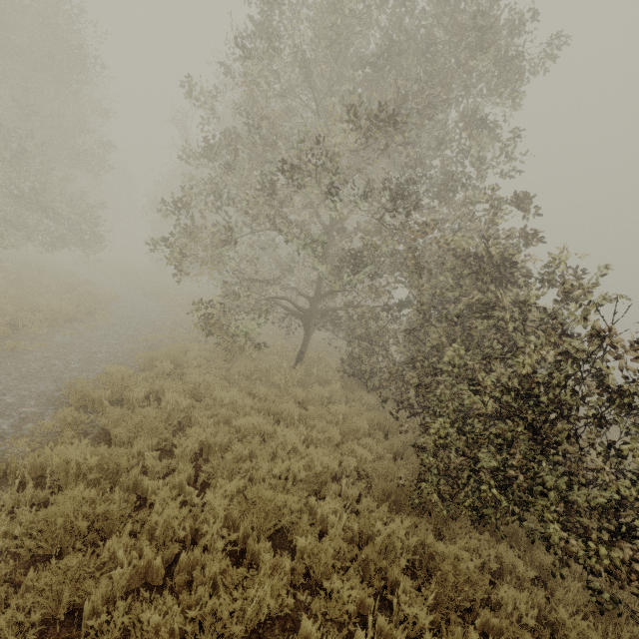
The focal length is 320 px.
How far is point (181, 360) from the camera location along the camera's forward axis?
9117 millimetres

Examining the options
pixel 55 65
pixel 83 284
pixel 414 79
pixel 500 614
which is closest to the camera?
pixel 500 614

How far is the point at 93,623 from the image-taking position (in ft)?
9.30

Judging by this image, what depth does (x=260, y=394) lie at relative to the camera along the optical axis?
8695 mm

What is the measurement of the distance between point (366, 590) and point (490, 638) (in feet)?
4.69

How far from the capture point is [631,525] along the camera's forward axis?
3.82m

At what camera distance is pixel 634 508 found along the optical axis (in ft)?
12.1

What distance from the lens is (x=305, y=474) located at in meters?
5.40

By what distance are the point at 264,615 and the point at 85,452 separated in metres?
3.34

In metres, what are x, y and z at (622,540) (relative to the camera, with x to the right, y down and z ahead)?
(3.37, 2.46, 3.55)

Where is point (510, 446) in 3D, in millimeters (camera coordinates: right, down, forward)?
(2331, 1552, 3895)

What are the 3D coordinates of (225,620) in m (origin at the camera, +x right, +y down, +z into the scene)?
(-0.89, 2.82, 3.00)

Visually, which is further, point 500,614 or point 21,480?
point 21,480

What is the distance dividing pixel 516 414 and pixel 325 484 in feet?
11.6

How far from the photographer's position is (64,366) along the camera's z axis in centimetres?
809

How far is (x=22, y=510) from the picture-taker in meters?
3.94

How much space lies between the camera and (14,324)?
10016 millimetres

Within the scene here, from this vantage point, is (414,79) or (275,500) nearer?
(275,500)

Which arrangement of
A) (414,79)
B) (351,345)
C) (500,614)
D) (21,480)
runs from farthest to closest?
(351,345), (414,79), (21,480), (500,614)

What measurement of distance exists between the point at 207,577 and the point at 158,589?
565mm

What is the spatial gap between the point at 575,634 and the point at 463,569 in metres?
1.18

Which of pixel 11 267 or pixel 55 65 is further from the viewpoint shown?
pixel 11 267

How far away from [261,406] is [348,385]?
4.02 meters
